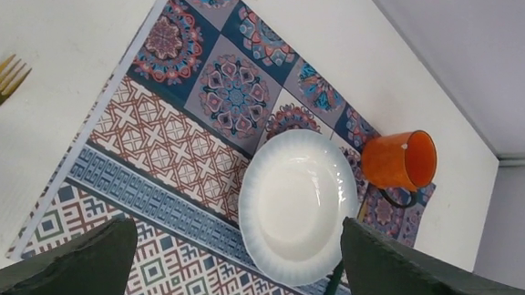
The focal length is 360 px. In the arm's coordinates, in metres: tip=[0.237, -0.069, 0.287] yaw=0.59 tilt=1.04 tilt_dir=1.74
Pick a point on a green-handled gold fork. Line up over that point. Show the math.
Green-handled gold fork: at (1, 83)
Spot straight below the gripper: (92, 206)
Gap right in the picture ~ -0.084 m
Gap up in the picture ~ 0.117 m
Picture right, in the arm's axes = (cos(yaw), sin(yaw)) = (cos(0.59), sin(0.59)) = (0.831, 0.556)
Picture up, in the arm's axes = (-sin(yaw), cos(yaw)) = (-0.556, 0.831)
Move = gap right * picture right + gap up * picture up = -0.084 * (0.831, 0.556) + 0.117 * (-0.556, 0.831) = (-0.135, 0.051) m
Target = tip + move = (0.237, -0.069) + (-0.135, 0.051) = (0.102, -0.018) m
Distance to move = sqrt((-0.135)**2 + 0.051**2) = 0.144 m
Already lined up (within 0.02 m)? 0.144 >= 0.02, so no
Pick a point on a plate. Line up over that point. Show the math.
Plate: at (299, 188)
Spot straight below the gripper: (92, 206)
Gap right in the picture ~ 0.275 m
Gap up in the picture ~ 0.021 m
Picture right, in the arm's axes = (cos(yaw), sin(yaw)) = (cos(0.59), sin(0.59)) = (0.831, 0.556)
Picture up, in the arm's axes = (-sin(yaw), cos(yaw)) = (-0.556, 0.831)
Move = gap right * picture right + gap up * picture up = 0.275 * (0.831, 0.556) + 0.021 * (-0.556, 0.831) = (0.217, 0.170) m
Target = tip + move = (0.237, -0.069) + (0.217, 0.170) = (0.454, 0.101) m
Distance to move = sqrt(0.217**2 + 0.170**2) = 0.276 m
Already lined up (within 0.02 m)? 0.276 >= 0.02, so no
